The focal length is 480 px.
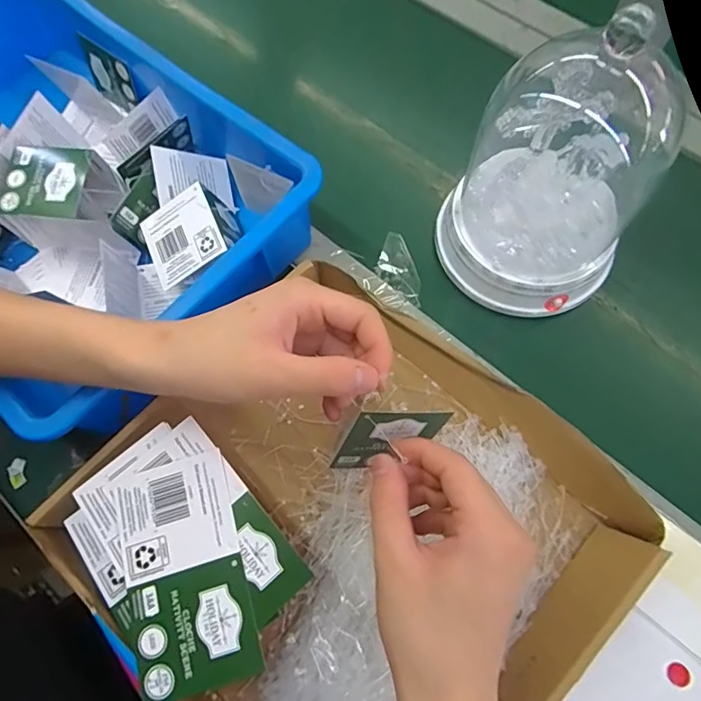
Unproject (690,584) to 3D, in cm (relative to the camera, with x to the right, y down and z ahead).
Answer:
(23.6, 16.2, 33.2)

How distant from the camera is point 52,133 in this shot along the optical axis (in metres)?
0.447

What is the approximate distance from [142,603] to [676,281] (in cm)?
133.8

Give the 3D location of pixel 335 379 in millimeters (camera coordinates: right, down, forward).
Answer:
(-8, 16, 254)

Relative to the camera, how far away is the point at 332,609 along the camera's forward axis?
0.317 m

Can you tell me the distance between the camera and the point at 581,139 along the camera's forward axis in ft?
1.173

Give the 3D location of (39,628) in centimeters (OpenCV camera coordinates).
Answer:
(-24.3, 21.8, 37.5)

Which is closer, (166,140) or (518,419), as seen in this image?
(518,419)

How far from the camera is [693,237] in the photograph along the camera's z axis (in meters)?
1.145

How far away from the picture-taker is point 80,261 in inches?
17.63

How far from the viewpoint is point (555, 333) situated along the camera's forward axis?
2.708ft

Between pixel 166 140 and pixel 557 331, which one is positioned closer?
pixel 166 140

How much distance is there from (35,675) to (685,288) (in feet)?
4.578

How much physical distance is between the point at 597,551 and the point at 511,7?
563 mm

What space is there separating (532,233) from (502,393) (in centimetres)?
14.0

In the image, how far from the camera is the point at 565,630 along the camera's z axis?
0.294 m

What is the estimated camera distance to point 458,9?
566mm

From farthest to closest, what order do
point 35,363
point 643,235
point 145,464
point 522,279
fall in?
1. point 643,235
2. point 522,279
3. point 145,464
4. point 35,363

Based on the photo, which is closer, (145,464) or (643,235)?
(145,464)

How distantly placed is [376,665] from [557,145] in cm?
39.2

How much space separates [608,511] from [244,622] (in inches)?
9.80

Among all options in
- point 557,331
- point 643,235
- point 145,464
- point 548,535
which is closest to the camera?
point 145,464

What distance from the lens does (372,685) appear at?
11.71 inches
